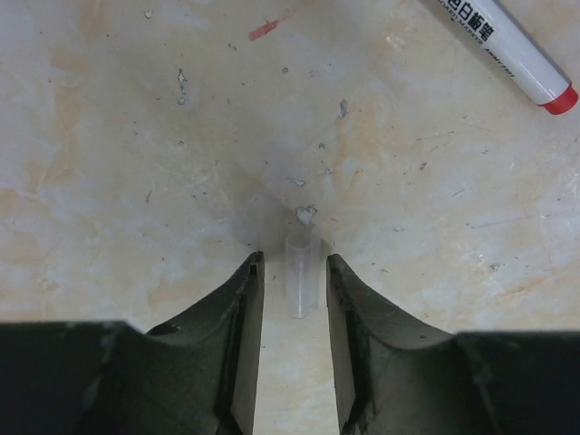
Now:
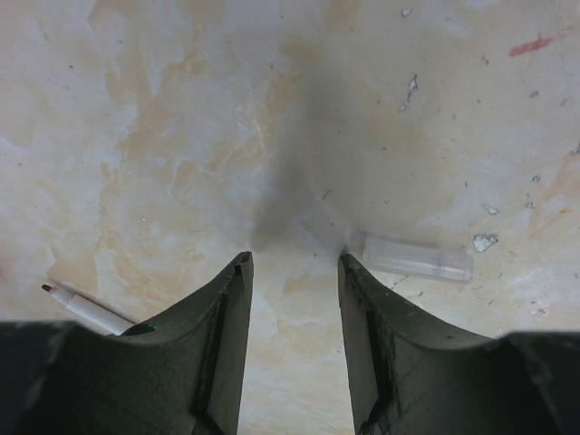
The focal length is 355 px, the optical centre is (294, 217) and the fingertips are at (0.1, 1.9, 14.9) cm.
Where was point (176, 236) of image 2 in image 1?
[22, 269]
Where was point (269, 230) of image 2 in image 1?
[111, 243]
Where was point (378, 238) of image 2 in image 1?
[212, 230]
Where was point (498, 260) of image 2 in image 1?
[326, 229]
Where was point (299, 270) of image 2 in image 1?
[155, 278]
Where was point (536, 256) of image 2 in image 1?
[356, 219]
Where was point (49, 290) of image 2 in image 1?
out of view
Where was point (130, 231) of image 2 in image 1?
out of view
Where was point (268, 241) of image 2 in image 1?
[114, 255]
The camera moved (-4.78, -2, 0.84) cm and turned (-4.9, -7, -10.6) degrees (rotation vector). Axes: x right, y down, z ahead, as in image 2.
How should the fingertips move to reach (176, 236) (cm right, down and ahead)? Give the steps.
Same point in image 1: (22, 269)
Lens distortion: small
Without the rotation = (22, 269) rotated by (4.9, 7, 10.6) degrees = (84, 193)
Disparity in x = 84 - 176 = -92 px
Pixels from centre = 84 - 294 = -210 px
Depth = (focal length · move right - pixels from centre · move ahead) / disparity = (355 · (-4.78) - (-210) · 0.84) / (-92) = (-1696.9 - (-176.4)) / (-92) = -1520.5 / (-92) = 16.5 cm
Right of the camera = (x - centre x) · depth / focal length = (176 - 294) · 16.5 / 355 = -5.5 cm
Down from the camera = (y - centre y) · depth / focal length = (236 - 217) · 16.5 / 355 = 0.9 cm
From the fingertips = (right, down, depth) - fingertips = (-5.5, 0.9, 16.5) - (0.1, 1.9, 14.9) = (-5.6, -1.0, 1.6) cm
Between the fingers? no
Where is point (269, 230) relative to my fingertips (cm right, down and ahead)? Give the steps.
Same point in image 1: (111, 243)
Lens distortion: small
Without the rotation = (111, 243) rotated by (4.9, 7, 10.6) degrees = (164, 184)
Disparity in x = 164 - 269 = -105 px
Pixels from centre = 164 - 294 = -130 px
Depth = (focal length · move right - pixels from centre · move ahead) / disparity = (355 · (-4.78) - (-130) · 0.84) / (-105) = (-1696.9 - (-109.2)) / (-105) = -1587.7 / (-105) = 15.1 cm
Right of the camera = (x - centre x) · depth / focal length = (269 - 294) · 15.1 / 355 = -1.1 cm
Down from the camera = (y - centre y) · depth / focal length = (230 - 217) · 15.1 / 355 = 0.6 cm
From the fingertips = (right, down, depth) - fingertips = (-1.1, 0.6, 15.1) - (0.1, 1.9, 14.9) = (-1.2, -1.3, 0.2) cm
Between the fingers? maybe
